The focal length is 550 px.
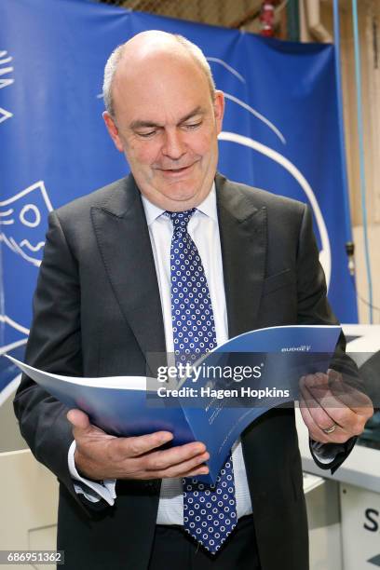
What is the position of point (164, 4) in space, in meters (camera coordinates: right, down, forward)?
(-0.14, -1.56, 3.06)

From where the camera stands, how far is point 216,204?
109 cm

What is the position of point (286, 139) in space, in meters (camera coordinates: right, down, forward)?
(0.50, -0.75, 2.84)

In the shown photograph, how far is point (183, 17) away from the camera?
123 inches

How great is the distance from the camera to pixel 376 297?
2.93m

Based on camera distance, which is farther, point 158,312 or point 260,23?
point 260,23

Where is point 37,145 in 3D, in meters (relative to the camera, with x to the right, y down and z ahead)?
(-0.60, -0.55, 2.18)

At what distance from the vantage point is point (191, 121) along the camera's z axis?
3.26 feet

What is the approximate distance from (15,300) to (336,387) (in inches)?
61.1

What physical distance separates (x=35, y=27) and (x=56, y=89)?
24 cm

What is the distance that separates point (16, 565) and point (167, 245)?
1138 millimetres

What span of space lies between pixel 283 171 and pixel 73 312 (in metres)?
2.07

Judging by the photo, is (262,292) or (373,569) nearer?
(262,292)

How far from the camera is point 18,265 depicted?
2.12m

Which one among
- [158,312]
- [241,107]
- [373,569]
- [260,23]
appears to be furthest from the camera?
[260,23]

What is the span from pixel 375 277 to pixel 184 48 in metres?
2.22

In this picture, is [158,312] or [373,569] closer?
[158,312]

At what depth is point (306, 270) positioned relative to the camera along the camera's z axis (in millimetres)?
1076

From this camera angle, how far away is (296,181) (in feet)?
9.38

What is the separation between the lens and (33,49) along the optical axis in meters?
2.14

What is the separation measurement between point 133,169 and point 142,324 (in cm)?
31

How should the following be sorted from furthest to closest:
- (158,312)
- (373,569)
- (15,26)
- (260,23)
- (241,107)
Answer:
(260,23), (241,107), (15,26), (373,569), (158,312)

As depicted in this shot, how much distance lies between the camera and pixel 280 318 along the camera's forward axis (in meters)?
1.00
